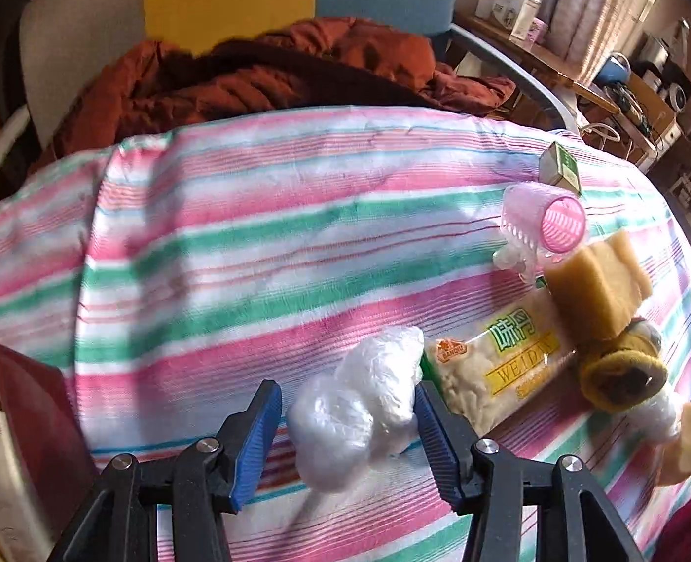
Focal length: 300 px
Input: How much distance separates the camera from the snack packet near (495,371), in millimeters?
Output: 120
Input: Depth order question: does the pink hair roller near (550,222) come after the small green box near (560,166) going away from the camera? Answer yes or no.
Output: no
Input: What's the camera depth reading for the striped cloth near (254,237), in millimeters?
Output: 158
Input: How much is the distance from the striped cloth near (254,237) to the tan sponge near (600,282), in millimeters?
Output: 194
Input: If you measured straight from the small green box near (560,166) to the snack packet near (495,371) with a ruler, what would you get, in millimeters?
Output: 205
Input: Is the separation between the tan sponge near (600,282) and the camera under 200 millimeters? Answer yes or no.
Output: yes
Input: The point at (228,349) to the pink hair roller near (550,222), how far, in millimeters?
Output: 170
